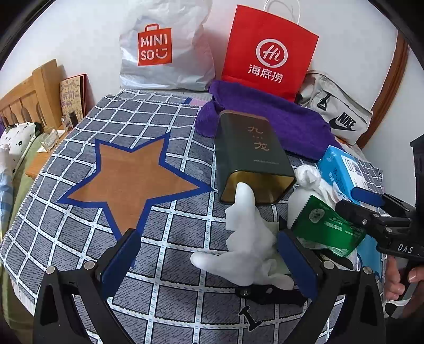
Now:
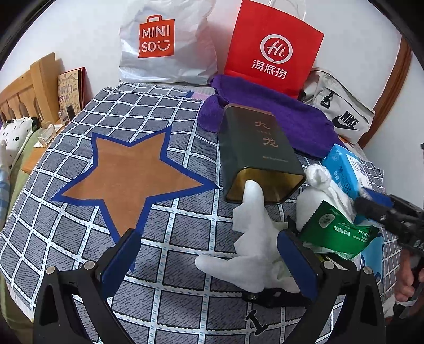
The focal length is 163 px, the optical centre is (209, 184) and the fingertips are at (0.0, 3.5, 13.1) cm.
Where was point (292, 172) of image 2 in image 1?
[283, 174]
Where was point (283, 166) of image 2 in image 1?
[274, 168]
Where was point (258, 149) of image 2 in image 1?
[250, 153]
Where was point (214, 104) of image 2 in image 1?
[210, 110]
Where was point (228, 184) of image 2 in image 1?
[222, 187]
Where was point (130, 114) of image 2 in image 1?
[131, 121]
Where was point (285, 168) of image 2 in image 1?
[275, 170]
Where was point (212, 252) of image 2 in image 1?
[207, 249]
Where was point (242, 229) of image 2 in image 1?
[234, 227]
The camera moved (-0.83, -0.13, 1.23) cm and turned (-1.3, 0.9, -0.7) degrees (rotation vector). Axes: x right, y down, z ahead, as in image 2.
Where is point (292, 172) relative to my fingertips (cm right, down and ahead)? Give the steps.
Match in image 1: (283, 174)
Lens distortion: too large to triangulate
Depth by eye ≈ 14.4 cm
Right of the camera ≈ 8.1 cm
Down from the camera ≈ -1.1 cm
Offset = (right, down, depth) − fingertips = (8.1, -1.1, 14.4) − (0.0, 3.5, 13.1) = (8.1, -4.6, 1.3) cm
Is that point where the fingertips would close? no
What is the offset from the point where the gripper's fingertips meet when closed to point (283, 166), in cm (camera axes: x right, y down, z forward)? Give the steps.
Match in image 1: (274, 168)
Lens distortion: too large to triangulate
Depth by eye ≈ 14.5 cm
Right of the camera ≈ 7.1 cm
Down from the camera ≈ -1.7 cm
Offset = (right, down, depth) − fingertips = (7.1, -1.7, 14.5) − (0.0, 3.5, 13.1) = (7.1, -5.2, 1.4) cm
Is that point where the fingertips would close? no
